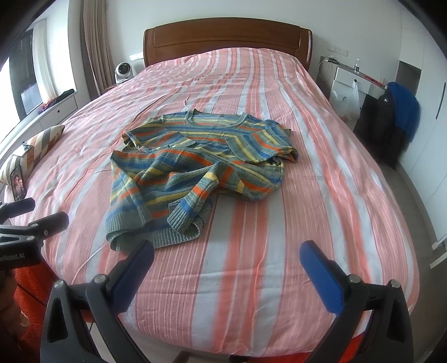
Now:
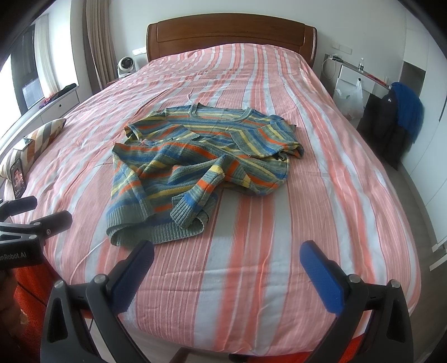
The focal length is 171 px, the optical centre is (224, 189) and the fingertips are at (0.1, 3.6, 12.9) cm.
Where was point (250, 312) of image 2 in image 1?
[246, 314]
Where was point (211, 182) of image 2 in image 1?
[206, 188]
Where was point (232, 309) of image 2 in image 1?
[228, 311]
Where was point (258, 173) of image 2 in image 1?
[252, 179]
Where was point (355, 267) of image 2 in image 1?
[351, 270]
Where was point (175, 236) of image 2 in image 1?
[172, 240]
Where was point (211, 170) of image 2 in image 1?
[205, 177]
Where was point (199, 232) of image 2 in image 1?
[195, 237]
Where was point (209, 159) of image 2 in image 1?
[204, 165]
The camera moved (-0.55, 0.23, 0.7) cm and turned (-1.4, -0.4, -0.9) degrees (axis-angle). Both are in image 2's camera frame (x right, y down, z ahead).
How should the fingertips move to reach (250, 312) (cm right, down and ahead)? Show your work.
In image 1: (246, 314)
Lens distortion: too large to triangulate
Estimated depth: about 15.2 cm
Right of the camera: about 3.0 cm
Down from the camera: about 13.6 cm
Offset = (right, down, depth) - fingertips = (3.0, 13.6, 15.2) - (0.1, 3.6, 12.9) = (2.9, 10.0, 2.3) cm
Would the fingertips close on that exact spot? no
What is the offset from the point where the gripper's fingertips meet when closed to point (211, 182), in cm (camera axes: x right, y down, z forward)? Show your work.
In image 1: (206, 188)
Lens distortion: small
Corrected for the turn = (206, 188) rotated by (1.4, 0.4, 0.9) degrees = (207, 184)
Shift in x = 207 - 211 = -4 px, too small to triangulate
Estimated depth: about 20.3 cm
Right of the camera = (x - centre x) * depth / focal length = (211 - 224) * 20.3 / 171 = -1.5 cm
Down from the camera = (y - centre y) * depth / focal length = (182 - 189) * 20.3 / 171 = -0.8 cm
Offset = (right, down, depth) - fingertips = (-1.5, -0.8, 20.3) - (0.1, 3.6, 12.9) = (-1.6, -4.4, 7.4) cm
Would the fingertips close on that exact spot? no
